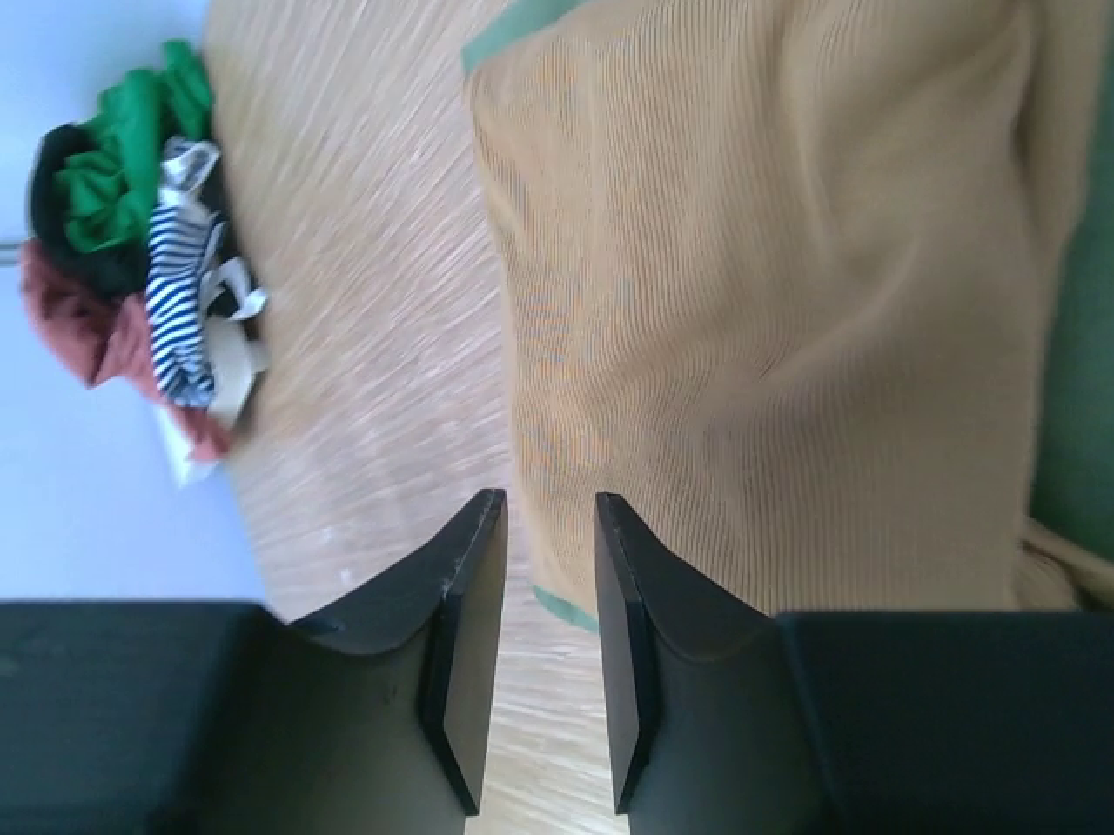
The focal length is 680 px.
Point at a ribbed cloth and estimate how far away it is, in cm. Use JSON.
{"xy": [784, 225], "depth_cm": 14.1}
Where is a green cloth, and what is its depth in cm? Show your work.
Location: (110, 183)
Endpoints: (76, 247), (192, 51)
Apparent size = √((192 - 76)² + (247 - 51)²) = 228 px
True size ≈ 19.2 cm
Depth = focal length × true size / apparent size = 680 × 19.2 / 228 = 57.3 cm
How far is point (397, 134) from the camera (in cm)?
36.1
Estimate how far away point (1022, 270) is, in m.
0.123
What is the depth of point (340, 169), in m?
0.423
